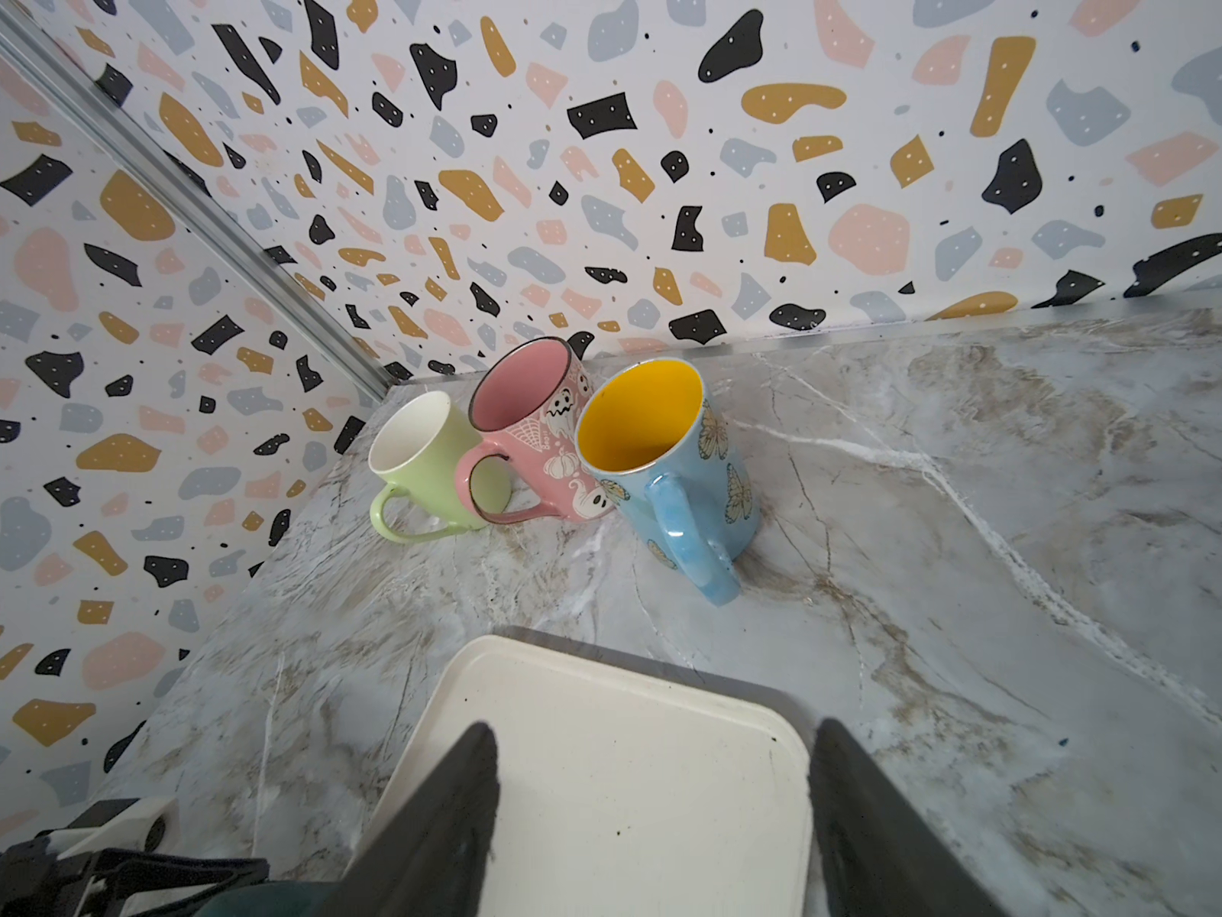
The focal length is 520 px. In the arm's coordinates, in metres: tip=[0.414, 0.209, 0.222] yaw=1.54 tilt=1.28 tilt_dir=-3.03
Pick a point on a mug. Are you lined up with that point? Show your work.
Mug: pixel (662, 463)
Where the gripper would land if lowered straight down: (839, 891)
Gap right in the image ≈ -0.032 m
Gap up in the image ≈ 0.156 m
Image right, in the arm's axes = (cos(yaw), sin(yaw)) = (cos(1.54), sin(1.54)) = (0.031, 1.000)
Image up, in the arm's axes = (-sin(yaw), cos(yaw)) = (-1.000, 0.031)
Move = gap right × image right + gap up × image up = -0.032 × (0.031, 1.000) + 0.156 × (-1.000, 0.031) = (-0.157, -0.027) m
New position = tip + move = (0.414, 0.209) + (-0.157, -0.027) = (0.257, 0.182) m
Distance to move = √((-0.157)² + (-0.027)²) = 0.159 m
Lined up (within 0.02 m)? 0.159 ≥ 0.02, so no
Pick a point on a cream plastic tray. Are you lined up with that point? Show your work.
Cream plastic tray: pixel (652, 810)
Where the gripper would land if lowered straight down: (839, 891)
Gap right in the image ≈ -0.089 m
Gap up in the image ≈ 0.036 m
Image right, in the arm's axes = (cos(yaw), sin(yaw)) = (cos(1.54), sin(1.54)) = (0.031, 1.000)
Image up, in the arm's axes = (-sin(yaw), cos(yaw)) = (-1.000, 0.031)
Move = gap right × image right + gap up × image up = -0.089 × (0.031, 1.000) + 0.036 × (-1.000, 0.031) = (-0.039, -0.088) m
New position = tip + move = (0.414, 0.209) + (-0.039, -0.088) = (0.375, 0.121) m
Distance to move = √((-0.039)² + (-0.088)²) = 0.096 m
Lined up (within 0.02 m)? 0.096 ≥ 0.02, so no
